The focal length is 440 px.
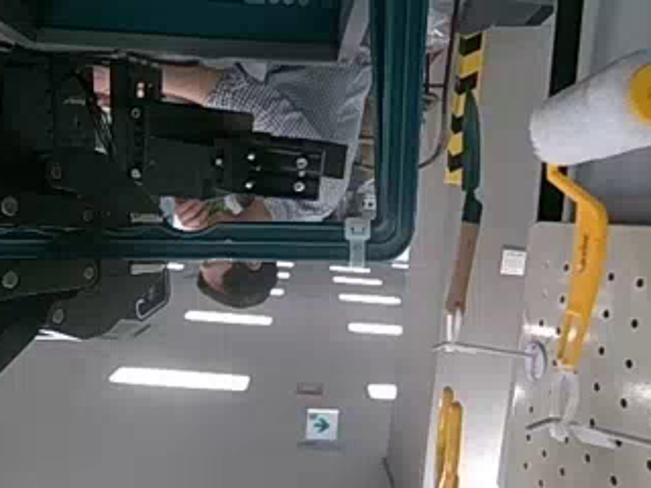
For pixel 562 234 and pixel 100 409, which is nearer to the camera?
pixel 562 234

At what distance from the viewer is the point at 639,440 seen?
0.246m

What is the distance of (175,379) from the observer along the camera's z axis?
11.315 feet

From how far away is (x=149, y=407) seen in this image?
3.314 meters

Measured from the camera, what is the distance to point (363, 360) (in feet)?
11.352

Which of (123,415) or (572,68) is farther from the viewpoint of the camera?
(123,415)

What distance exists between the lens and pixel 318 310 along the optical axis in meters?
3.804

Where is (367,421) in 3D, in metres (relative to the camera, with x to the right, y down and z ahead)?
(0.300, 1.278, 3.136)

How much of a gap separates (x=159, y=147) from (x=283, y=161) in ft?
0.220

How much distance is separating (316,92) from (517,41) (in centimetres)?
140.5

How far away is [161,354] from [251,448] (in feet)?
3.617

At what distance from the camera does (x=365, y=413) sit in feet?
10.414

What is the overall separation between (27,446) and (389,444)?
2577mm

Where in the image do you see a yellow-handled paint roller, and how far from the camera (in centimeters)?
[601, 112], 19.6 centimeters

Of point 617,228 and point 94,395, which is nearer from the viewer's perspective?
point 617,228

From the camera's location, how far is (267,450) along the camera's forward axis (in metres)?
3.052

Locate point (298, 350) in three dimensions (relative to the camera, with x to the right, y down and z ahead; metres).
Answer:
(-0.218, 0.860, 3.553)

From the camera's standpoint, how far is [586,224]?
23.6cm
